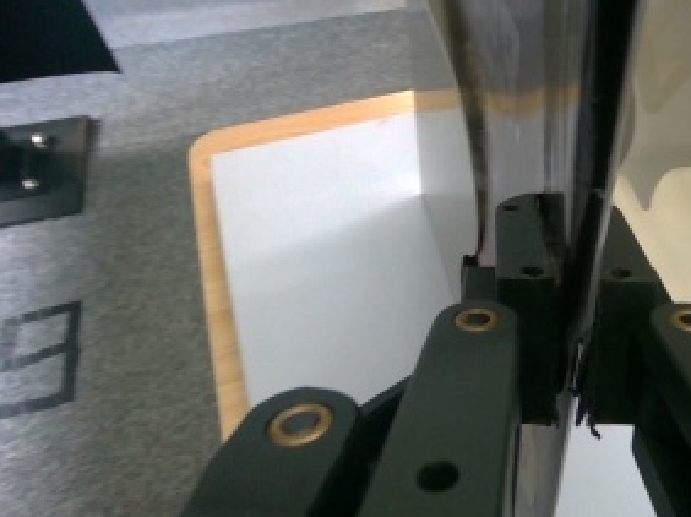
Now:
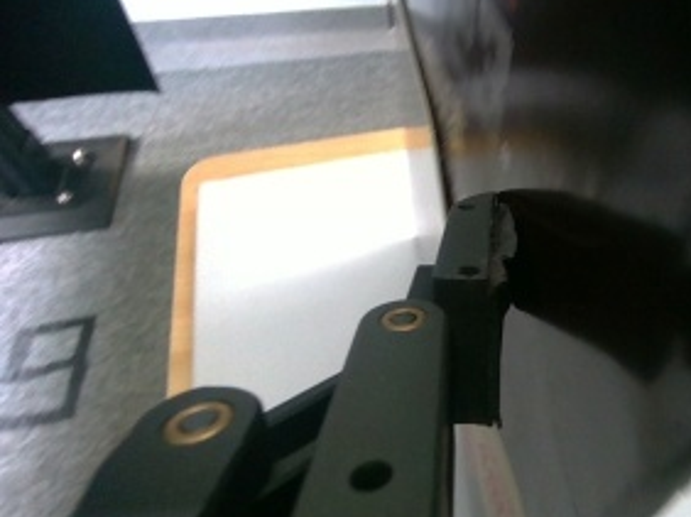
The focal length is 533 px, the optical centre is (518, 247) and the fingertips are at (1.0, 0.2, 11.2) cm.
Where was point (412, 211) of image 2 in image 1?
[417, 172]
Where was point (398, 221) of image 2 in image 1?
[401, 182]
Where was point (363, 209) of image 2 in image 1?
[369, 172]
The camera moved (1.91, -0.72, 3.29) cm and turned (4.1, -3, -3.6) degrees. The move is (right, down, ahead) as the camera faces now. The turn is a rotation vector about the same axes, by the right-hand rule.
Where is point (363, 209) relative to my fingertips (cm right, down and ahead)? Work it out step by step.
Match in image 1: (369, 172)
Lens distortion: small
With the camera's turn undone = (369, 172) rotated by (-4.1, 3, 3.6) degrees = (403, 203)
Shift in x = 403 − 363 = 40 px
Pixels from centre = 403 − 518 = -115 px
Depth = (focal length × move right − pixels from centre × move ahead) ÷ shift = (533 × 1.91 − (-115) × 3.29) ÷ 40 = (1018.03 − (-378.35)) ÷ 40 = 1396.38 ÷ 40 = 34.9 cm
Right of the camera = (x − centre x) × depth ÷ focal length = (363 − 518) × 34.9 ÷ 533 = -10.1 cm
Down from the camera = (y − centre y) × depth ÷ focal length = (209 − 247) × 34.9 ÷ 533 = -2.5 cm
From the fingertips = (right, down, depth) − fingertips = (-10.1, -2.5, 34.9) − (1.0, 0.2, 11.2) = (-11.1, -2.7, 23.7) cm
Between the fingers? no
